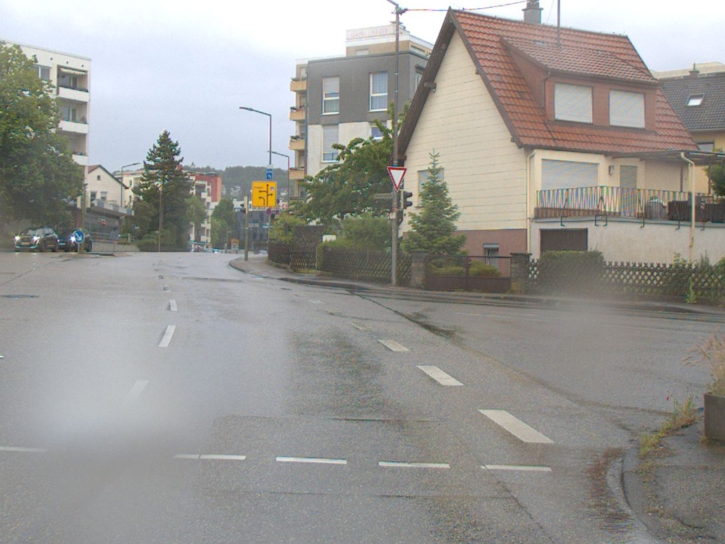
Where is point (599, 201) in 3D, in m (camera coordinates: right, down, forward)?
(7.83, -2.21, 34.10)

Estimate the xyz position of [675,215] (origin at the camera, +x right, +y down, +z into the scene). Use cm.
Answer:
(1054, -181, 3481)

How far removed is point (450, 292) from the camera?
2858 centimetres

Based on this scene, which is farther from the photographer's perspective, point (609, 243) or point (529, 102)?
point (529, 102)

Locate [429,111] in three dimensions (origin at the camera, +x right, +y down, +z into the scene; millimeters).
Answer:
(2485, -5625, 37607)

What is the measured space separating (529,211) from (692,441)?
25752 mm

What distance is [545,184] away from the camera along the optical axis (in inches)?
1300

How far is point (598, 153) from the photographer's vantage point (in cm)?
3410

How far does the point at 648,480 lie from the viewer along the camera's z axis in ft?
22.0

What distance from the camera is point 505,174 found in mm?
33831

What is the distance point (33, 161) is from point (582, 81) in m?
47.8

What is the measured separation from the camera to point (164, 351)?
1314 centimetres

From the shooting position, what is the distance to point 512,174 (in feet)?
110

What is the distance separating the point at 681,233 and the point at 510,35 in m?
9.27

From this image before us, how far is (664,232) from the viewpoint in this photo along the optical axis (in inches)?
1237

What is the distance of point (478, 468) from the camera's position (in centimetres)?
716

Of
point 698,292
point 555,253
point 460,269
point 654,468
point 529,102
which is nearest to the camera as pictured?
point 654,468

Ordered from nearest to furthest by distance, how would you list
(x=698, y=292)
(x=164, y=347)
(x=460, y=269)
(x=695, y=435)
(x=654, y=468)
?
(x=654, y=468), (x=695, y=435), (x=164, y=347), (x=698, y=292), (x=460, y=269)

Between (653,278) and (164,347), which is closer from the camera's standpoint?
(164,347)

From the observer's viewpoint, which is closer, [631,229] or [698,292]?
[698,292]

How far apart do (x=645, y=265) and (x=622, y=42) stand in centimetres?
1178

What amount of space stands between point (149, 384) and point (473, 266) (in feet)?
73.1

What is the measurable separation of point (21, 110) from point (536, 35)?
45301 mm
